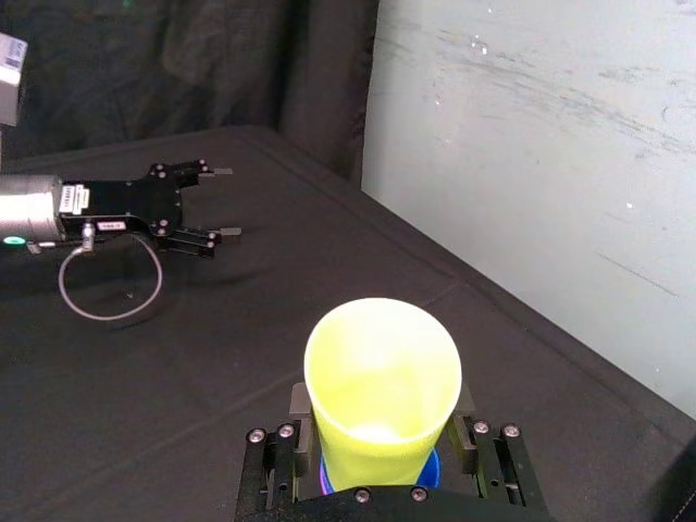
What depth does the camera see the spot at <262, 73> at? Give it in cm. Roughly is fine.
Around 81 centimetres.
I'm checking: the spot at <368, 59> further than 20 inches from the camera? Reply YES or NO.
YES
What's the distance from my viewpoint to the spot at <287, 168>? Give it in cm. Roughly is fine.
71 centimetres from the camera.
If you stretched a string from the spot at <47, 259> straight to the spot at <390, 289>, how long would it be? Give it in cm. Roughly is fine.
Roughly 39 centimetres.
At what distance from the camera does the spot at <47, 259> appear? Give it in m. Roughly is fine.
Approximately 0.48 metres.
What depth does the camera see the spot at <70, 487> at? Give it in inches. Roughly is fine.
Around 11 inches.
